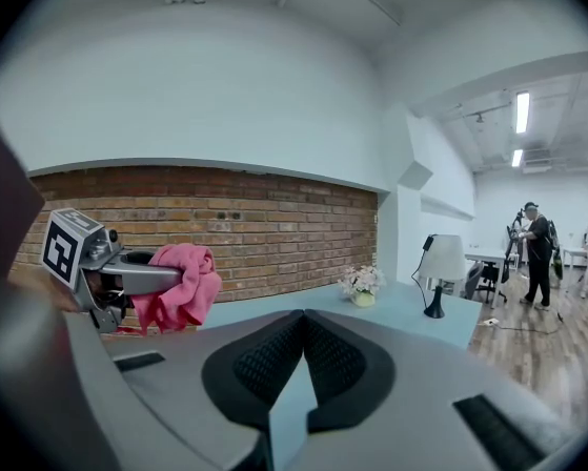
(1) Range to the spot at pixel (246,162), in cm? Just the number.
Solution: 62.8
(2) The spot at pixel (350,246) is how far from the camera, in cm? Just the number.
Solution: 106.9
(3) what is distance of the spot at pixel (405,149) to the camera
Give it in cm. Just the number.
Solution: 87.6
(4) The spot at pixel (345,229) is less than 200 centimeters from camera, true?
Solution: Yes.
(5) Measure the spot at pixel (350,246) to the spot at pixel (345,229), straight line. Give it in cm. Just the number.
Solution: 13.0
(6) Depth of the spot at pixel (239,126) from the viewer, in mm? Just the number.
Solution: 598
